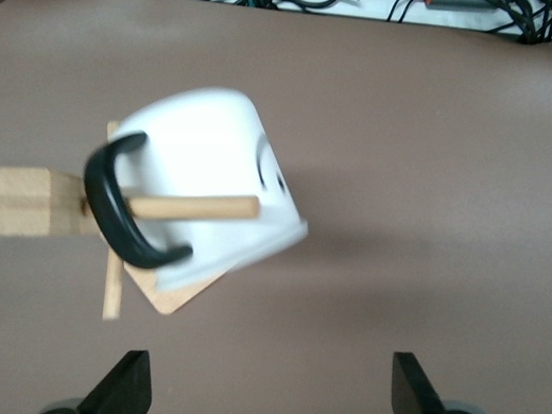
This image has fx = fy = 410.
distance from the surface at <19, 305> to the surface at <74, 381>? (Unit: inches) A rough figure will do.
About 4 in apart.
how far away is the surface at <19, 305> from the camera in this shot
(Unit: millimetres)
I'd say 478 mm.
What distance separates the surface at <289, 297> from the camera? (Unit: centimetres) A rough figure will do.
It's about 49 cm away.
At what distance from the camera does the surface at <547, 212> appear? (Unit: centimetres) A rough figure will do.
Roughly 51 cm from the viewpoint.
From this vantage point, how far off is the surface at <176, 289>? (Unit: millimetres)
478 mm or so.
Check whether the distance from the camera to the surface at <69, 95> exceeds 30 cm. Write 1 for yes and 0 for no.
1
